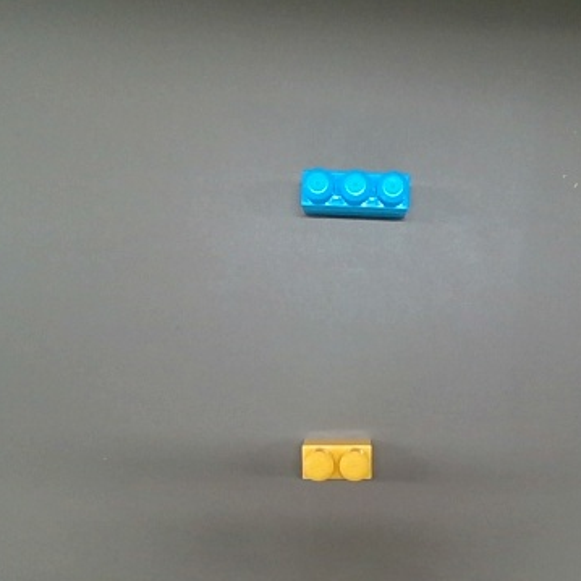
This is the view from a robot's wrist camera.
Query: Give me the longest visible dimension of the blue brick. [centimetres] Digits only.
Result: 9.1
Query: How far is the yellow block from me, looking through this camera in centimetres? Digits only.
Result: 54.9
